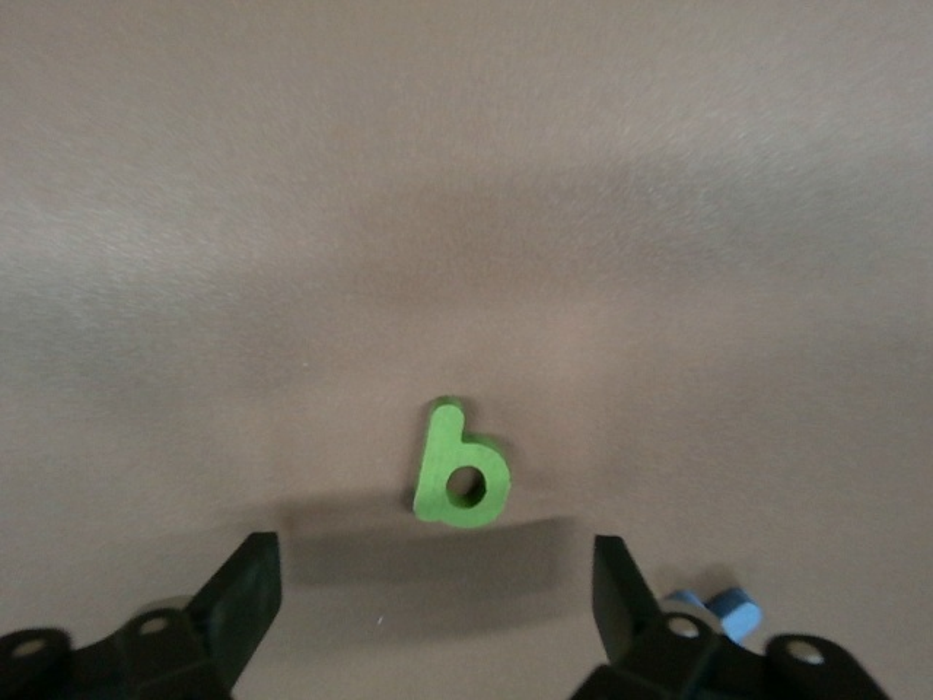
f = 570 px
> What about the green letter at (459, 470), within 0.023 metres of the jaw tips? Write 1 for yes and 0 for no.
0
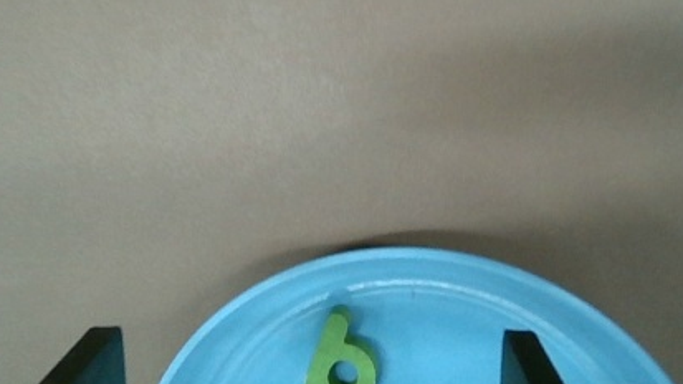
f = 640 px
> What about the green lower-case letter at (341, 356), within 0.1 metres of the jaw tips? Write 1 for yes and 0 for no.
1
